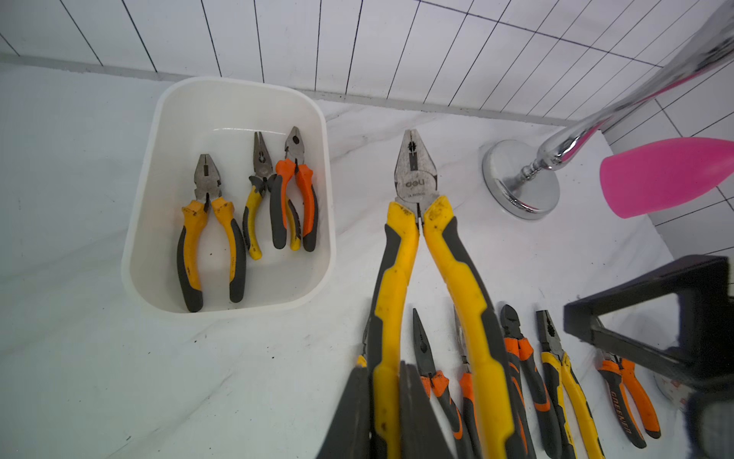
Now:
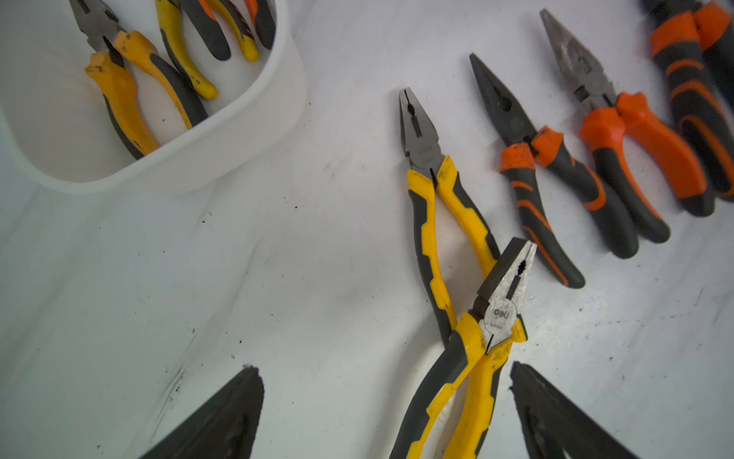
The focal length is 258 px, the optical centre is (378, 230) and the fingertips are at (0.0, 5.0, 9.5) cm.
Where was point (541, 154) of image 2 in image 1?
[435, 388]
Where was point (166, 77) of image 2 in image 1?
[235, 241]
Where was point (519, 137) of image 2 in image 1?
[426, 372]
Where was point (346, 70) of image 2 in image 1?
[346, 279]
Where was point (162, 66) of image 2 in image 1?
[235, 229]
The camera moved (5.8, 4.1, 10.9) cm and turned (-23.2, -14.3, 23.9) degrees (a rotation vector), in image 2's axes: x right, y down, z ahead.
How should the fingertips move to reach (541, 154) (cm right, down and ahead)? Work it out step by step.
In image 1: (435, 388)
Lens distortion: small, but non-square pixels can throw off triangulation
Estimated depth ≈ 17.0 cm
Right of the camera ≈ 10.7 cm
Down from the camera ≈ -4.7 cm
Offset = (right, down, depth) − fingertips = (10.7, -4.7, 17.0) − (0.0, 5.0, 9.5) = (10.7, -9.7, 7.5) cm
Between the fingers? no
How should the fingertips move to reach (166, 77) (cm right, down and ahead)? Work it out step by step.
In image 1: (235, 241)
Lens distortion: small
With the camera's turn undone = (235, 241) rotated by (23.2, 14.3, -23.9) degrees = (301, 181)
Shift in x = 301 − 166 = 135 px
Pixels from centre = 301 − 378 = -77 px
Depth = (focal length × move right − pixels from centre × move ahead) ÷ shift = (258 × 5.8 − (-77) × 10.9) ÷ 135 = (1496.4 − (-839.3)) ÷ 135 = 2335.7 ÷ 135 = 17.3 cm
Right of the camera ≈ -14.3 cm
Down from the camera ≈ -9.6 cm
Offset = (right, down, depth) − fingertips = (-14.3, -9.6, 17.3) − (0.0, 5.0, 9.5) = (-14.3, -14.6, 7.8) cm
Between the fingers? no
